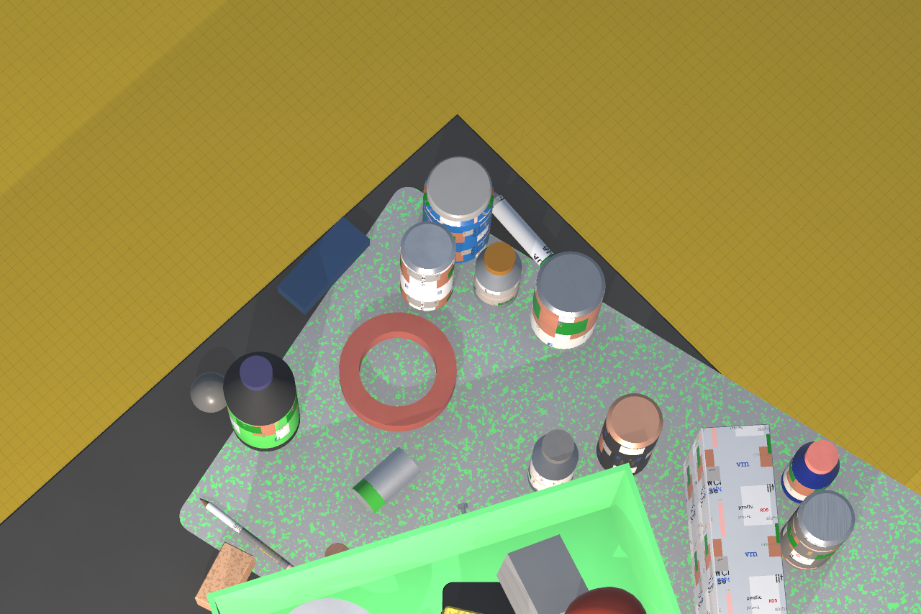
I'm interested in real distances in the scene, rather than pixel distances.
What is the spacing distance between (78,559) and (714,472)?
2.039 feet

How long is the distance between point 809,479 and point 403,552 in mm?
390

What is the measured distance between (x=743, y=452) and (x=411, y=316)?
373 mm

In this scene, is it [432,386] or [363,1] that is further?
[363,1]

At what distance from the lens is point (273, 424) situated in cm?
239.7

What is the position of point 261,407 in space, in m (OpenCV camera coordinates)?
(-0.184, 0.093, 2.362)

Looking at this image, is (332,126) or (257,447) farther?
(332,126)

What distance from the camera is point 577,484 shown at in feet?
7.62

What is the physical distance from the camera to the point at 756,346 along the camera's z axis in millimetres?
3353

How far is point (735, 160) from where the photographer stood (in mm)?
3424

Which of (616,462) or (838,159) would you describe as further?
(838,159)

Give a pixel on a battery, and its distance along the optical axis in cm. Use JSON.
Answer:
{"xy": [386, 480], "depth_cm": 245.9}

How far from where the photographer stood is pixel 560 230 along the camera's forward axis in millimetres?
2568

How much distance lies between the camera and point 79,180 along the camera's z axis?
133.63 inches

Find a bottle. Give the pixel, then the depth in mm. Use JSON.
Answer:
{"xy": [497, 276], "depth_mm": 2460}

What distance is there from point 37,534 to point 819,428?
4.022 ft

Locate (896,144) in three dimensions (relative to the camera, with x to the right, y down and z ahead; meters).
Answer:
(0.586, -0.218, 3.436)

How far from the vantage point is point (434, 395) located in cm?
249.2

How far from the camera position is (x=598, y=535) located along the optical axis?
2479mm
